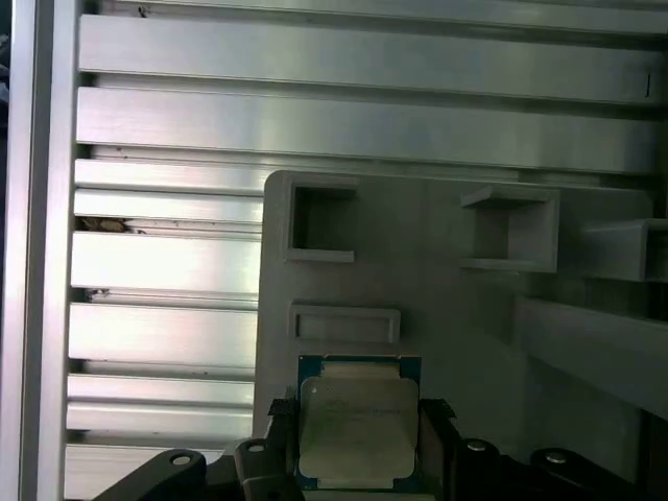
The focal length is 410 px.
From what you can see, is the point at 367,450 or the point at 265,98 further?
the point at 265,98

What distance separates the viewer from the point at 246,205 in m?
0.228

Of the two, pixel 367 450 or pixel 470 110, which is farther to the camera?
pixel 470 110

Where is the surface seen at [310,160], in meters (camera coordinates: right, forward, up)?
(-0.013, 0.229, 0.053)

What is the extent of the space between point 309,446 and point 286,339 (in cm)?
8.4

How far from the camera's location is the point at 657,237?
7.90 inches

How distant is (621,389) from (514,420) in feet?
0.299

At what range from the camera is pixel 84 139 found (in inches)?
8.83

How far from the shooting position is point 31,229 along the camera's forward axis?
22.4 centimetres

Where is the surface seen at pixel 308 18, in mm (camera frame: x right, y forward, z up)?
(-14, 228, 132)

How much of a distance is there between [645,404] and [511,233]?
10.4 centimetres

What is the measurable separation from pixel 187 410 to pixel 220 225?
4.13 inches

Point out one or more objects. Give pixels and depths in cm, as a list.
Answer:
- low raised bar [344, 325]: 21.2 cm
- grey tray [449, 325]: 22.6 cm
- cpu [357, 428]: 14.2 cm

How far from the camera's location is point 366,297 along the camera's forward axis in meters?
0.224

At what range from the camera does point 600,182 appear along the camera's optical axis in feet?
0.776

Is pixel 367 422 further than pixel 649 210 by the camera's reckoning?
No

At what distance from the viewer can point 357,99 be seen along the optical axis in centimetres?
23.0

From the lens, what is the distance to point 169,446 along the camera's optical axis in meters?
0.229
